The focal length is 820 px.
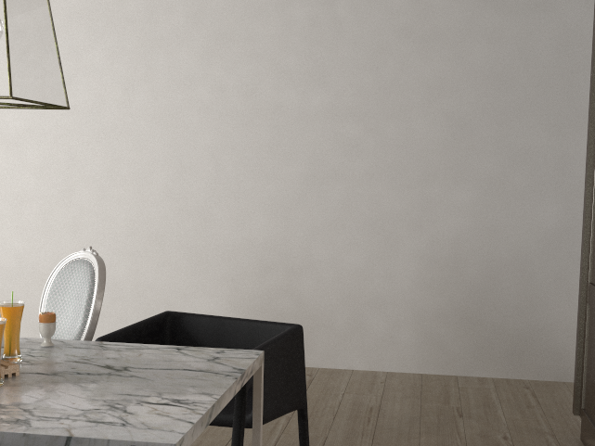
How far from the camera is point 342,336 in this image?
4.68 meters

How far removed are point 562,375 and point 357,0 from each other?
2.36 m

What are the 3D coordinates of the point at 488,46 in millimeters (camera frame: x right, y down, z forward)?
(1036, -954, 4459)

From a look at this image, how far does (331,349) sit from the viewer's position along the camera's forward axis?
4.69 meters

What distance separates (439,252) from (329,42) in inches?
51.9

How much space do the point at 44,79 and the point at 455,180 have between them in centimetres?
289

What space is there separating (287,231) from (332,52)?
3.39ft

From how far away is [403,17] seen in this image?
452 centimetres

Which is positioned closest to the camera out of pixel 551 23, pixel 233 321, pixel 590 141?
pixel 233 321

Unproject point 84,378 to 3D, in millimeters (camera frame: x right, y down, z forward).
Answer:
(-541, 396, 2090)

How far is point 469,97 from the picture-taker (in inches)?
177

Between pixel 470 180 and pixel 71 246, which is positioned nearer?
pixel 470 180

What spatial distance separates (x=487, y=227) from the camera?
4513mm

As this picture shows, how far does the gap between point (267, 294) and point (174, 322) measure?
1.72 metres

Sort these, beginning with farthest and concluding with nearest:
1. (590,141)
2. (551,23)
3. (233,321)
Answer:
(551,23), (590,141), (233,321)

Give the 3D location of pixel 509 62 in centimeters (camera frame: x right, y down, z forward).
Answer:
(114, -87, 445)

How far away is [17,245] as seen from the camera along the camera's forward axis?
4957 millimetres

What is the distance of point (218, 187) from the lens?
15.6 feet

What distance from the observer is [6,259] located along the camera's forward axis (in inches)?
196

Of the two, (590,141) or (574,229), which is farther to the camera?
(574,229)

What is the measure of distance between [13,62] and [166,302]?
304 cm

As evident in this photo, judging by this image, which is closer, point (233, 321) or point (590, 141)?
point (233, 321)

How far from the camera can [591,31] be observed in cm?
437
